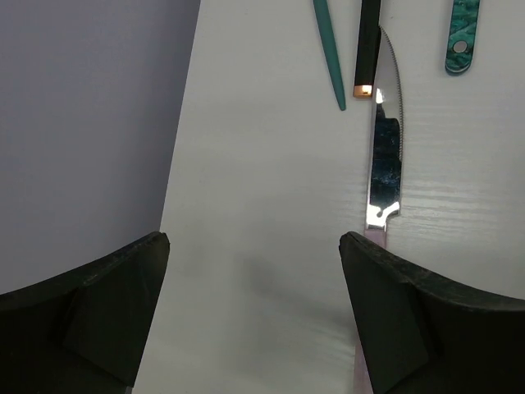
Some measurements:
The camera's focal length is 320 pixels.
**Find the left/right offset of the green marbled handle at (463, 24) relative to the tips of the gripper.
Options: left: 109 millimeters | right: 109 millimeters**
right: 109 millimeters

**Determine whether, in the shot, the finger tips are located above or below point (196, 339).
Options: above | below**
above

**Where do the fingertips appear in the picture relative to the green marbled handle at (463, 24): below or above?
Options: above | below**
below

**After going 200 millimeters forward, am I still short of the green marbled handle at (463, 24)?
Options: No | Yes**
No

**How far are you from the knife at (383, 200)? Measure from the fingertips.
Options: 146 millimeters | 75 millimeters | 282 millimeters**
75 millimeters

